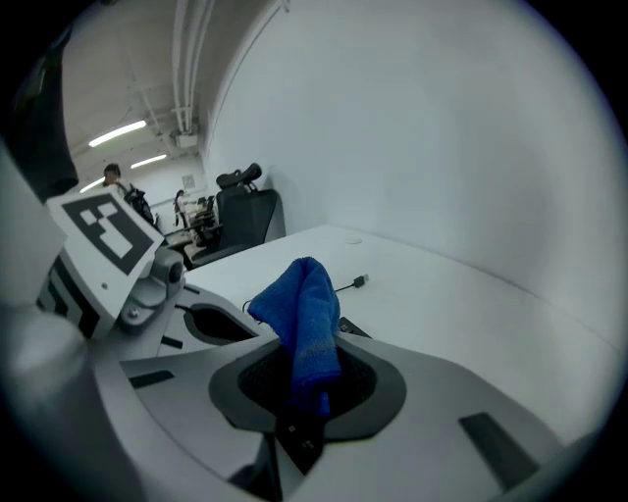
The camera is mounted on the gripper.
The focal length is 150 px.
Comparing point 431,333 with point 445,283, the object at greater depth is point 445,283.
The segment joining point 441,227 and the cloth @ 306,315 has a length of 15.6 in.
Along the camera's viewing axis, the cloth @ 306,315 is 3.5 in out.
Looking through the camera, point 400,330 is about 6.9 in away.
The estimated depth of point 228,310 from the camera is 5.3 in.
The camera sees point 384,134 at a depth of 12.4 in.
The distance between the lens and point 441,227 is 11.6 in.
